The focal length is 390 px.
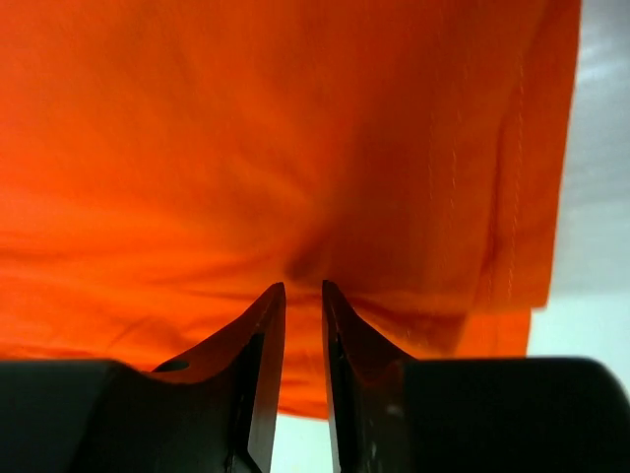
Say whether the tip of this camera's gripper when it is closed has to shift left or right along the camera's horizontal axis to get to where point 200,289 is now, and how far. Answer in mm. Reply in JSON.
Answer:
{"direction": "left", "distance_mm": 48}

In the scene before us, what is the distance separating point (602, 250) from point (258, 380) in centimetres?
11.5

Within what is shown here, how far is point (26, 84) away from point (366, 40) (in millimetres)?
108

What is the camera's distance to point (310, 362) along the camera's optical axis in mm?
196

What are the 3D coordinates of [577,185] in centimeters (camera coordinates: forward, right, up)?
(11.2, 7.6, 1.6)

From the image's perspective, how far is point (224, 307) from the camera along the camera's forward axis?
182 millimetres

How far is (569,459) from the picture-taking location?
0.028 metres

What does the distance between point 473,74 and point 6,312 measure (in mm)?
265

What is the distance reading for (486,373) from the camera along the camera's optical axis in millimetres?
32

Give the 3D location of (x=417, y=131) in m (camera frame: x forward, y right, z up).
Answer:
(0.110, 0.029, 0.031)

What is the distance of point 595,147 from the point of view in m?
0.103

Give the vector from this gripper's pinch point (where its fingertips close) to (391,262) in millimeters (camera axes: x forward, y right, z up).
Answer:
(-6, 32, 11)

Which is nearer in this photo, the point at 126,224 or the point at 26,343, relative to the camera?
the point at 126,224

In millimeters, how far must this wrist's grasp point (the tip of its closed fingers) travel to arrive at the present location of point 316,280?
10

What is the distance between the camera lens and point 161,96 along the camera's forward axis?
0.118m

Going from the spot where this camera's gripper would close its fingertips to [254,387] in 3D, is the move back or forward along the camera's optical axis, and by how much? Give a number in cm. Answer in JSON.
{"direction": "back", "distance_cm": 5.4}

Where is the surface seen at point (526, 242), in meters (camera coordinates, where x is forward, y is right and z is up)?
(0.128, 0.069, -0.001)

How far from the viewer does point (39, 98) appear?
12.5cm

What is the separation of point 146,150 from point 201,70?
3.7 centimetres

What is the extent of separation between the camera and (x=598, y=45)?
0.087 meters

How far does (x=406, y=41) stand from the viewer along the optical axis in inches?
3.74

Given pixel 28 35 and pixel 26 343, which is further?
pixel 26 343

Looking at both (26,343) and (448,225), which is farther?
(26,343)

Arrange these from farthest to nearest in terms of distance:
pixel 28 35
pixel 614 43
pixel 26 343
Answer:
pixel 26 343 > pixel 28 35 > pixel 614 43

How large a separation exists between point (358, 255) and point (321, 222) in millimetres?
19

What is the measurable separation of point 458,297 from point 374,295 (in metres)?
0.031

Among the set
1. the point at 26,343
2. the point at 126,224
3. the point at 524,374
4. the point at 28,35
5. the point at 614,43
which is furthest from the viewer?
the point at 26,343
